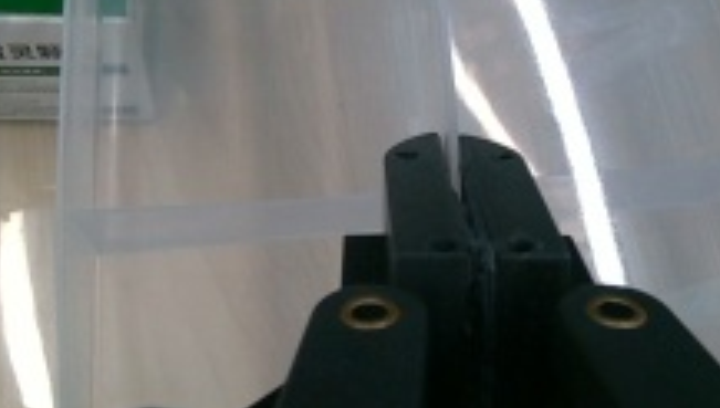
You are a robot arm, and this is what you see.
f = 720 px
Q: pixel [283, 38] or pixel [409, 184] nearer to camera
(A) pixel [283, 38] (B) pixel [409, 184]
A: B
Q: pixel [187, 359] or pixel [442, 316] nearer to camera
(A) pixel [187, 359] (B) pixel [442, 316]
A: B
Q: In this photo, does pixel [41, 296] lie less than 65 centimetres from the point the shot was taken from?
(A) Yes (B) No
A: A
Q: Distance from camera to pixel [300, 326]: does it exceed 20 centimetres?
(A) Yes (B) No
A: A
